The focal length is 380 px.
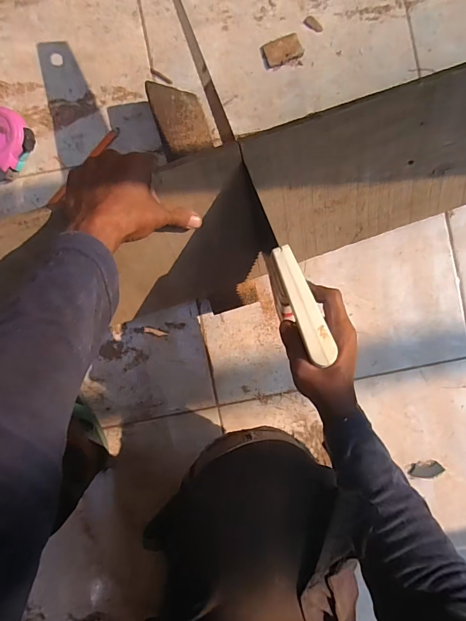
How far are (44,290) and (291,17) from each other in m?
0.573

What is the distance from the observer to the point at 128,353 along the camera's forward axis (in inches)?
22.64

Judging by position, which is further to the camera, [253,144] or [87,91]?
[87,91]

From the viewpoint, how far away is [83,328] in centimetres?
30.6

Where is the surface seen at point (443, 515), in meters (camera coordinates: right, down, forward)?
(0.322, 0.313, 0.575)

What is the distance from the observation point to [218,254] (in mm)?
480

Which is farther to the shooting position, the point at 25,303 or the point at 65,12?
the point at 65,12

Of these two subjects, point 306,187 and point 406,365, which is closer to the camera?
point 306,187

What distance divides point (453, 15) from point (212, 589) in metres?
0.799

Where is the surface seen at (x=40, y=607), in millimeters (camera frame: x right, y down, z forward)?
(-294, 453, 574)

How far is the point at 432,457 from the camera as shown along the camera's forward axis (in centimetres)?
57.6

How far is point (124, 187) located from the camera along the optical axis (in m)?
0.352

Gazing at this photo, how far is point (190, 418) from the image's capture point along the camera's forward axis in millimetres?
576

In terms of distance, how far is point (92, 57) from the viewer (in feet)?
1.880

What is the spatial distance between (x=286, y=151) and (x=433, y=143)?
0.189m

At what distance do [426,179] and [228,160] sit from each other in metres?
0.270

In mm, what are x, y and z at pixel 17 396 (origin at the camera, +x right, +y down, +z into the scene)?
(-143, 57, 249)

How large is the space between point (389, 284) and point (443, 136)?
213mm

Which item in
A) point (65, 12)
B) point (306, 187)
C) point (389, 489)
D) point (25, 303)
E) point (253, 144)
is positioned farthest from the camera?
point (65, 12)

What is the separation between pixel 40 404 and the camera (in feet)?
0.861

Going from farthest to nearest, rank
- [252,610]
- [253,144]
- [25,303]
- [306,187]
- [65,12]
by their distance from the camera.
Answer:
[65,12] → [306,187] → [253,144] → [25,303] → [252,610]

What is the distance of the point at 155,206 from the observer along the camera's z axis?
1.221 feet

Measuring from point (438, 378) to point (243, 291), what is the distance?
33.3cm
